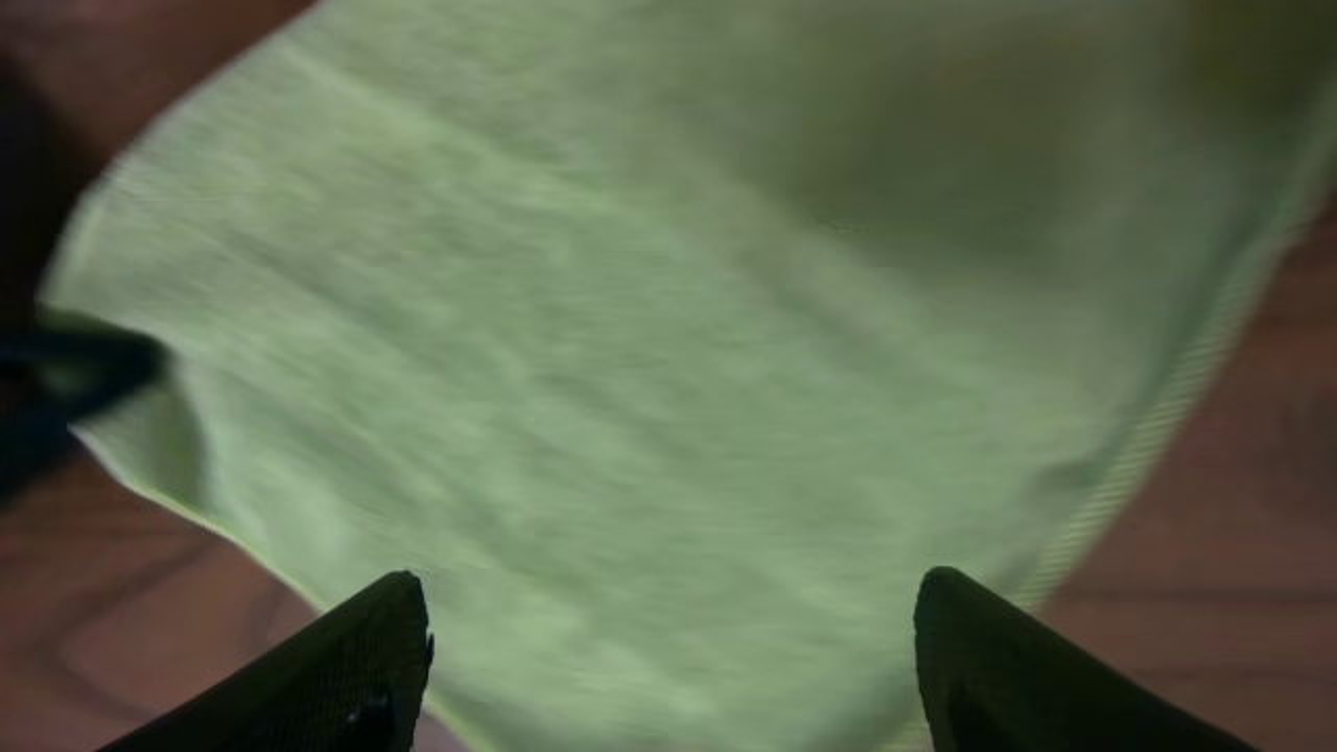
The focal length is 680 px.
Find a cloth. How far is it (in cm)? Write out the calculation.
Pixel: (694, 312)
Opposite edges: (168, 376), (1206, 376)
Size in pixels = 1206 - 168 = 1038 px
Real size ≈ 31.8 cm
Depth = focal length × real size / size in pixels = 680 × 31.8 / 1038 = 20.8 cm
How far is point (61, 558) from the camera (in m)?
0.255
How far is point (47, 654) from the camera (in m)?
0.261
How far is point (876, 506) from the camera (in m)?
0.190
